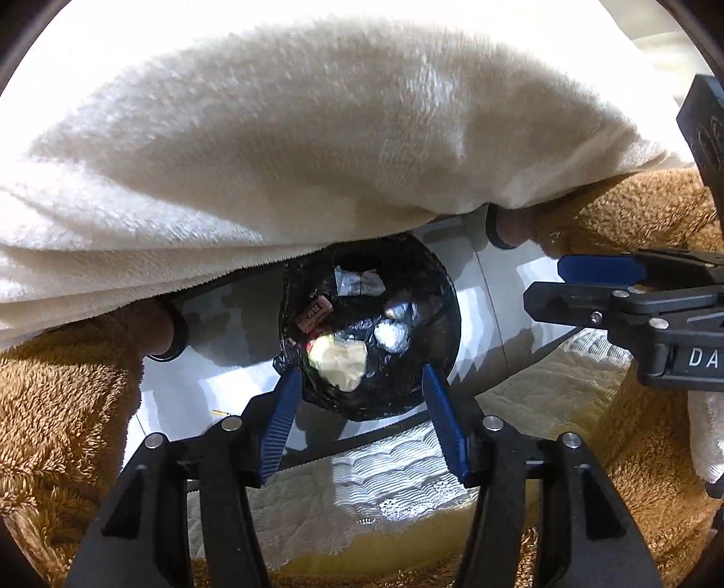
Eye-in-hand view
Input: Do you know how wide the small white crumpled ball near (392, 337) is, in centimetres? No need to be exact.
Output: Looks like 6 centimetres.
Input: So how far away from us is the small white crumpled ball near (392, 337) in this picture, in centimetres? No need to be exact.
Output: Approximately 47 centimetres.
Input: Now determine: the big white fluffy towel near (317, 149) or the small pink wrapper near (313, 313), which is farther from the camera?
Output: It's the small pink wrapper.
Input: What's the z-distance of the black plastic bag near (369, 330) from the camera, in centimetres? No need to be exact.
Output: Somewhere near 47 centimetres.
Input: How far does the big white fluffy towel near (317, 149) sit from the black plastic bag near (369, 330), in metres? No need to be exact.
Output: Around 0.40 metres.
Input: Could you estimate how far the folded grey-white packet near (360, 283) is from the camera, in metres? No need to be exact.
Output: 0.46 metres from the camera.
